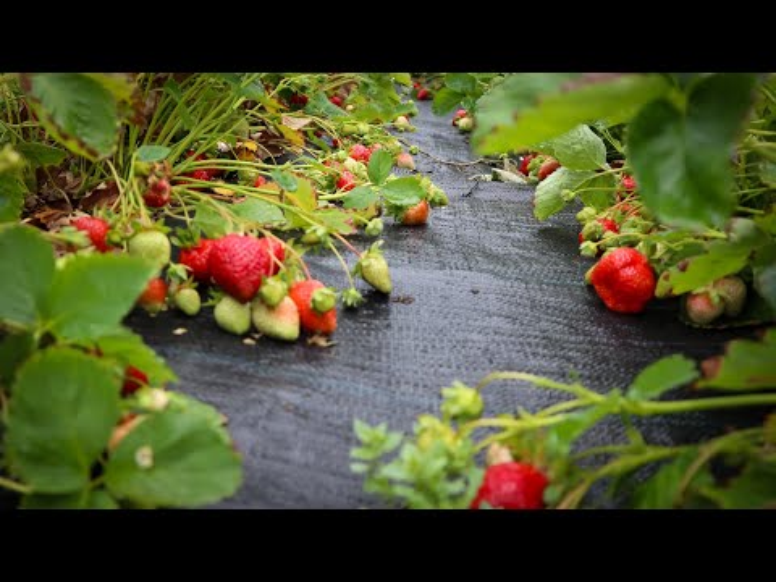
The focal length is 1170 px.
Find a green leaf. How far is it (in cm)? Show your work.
Location: (556, 105)
Edge pixels: (477, 123), (666, 81)
Apparent size = sqrt((666 - 477)**2 + (123 - 81)**2) = 194 px
Real size ~ 7.5 cm
Distance = focal length * real size / apparent size = 1170 * 7.5 / 194 = 45.2 cm
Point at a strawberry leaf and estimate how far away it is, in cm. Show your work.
Location: (691, 151)
Edge pixels: (665, 222), (721, 73)
Apparent size = sqrt((721 - 665)**2 + (222 - 73)**2) = 159 px
Real size ~ 6.4 cm
Distance = focal length * real size / apparent size = 1170 * 6.4 / 159 = 47.1 cm
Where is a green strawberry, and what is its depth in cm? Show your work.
Location: (375, 269)
Edge pixels: (369, 249), (383, 291)
Apparent size = sqrt((383 - 369)**2 + (291 - 249)**2) = 44 px
Real size ~ 2.6 cm
Distance = focal length * real size / apparent size = 1170 * 2.6 / 44 = 69.1 cm
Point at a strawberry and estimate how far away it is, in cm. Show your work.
Location: (511, 487)
Edge pixels: (477, 490), (548, 482)
Apparent size = sqrt((548 - 477)**2 + (490 - 482)**2) = 71 px
Real size ~ 2.8 cm
Distance = focal length * real size / apparent size = 1170 * 2.8 / 71 = 46.1 cm
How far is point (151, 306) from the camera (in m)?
0.617
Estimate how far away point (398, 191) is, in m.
0.823
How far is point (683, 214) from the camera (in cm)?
46.7
